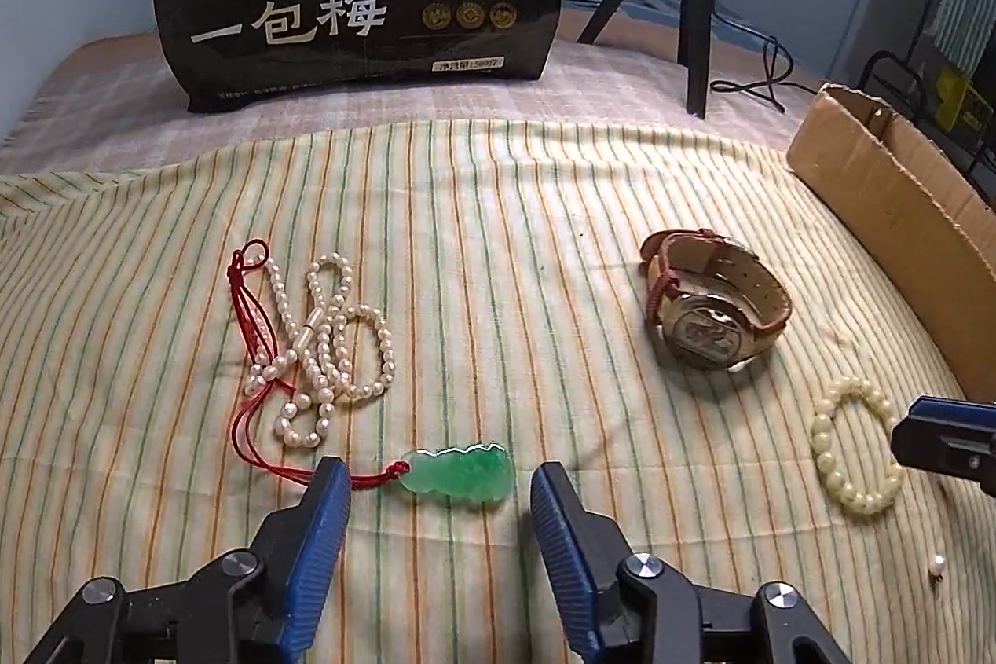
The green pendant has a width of 1.4 centimeters.
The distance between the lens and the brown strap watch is 14.0 centimeters.
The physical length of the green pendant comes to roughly 3.2 centimeters.
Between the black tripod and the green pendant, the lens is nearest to the green pendant.
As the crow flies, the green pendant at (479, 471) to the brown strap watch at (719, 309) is 9.4 centimeters.
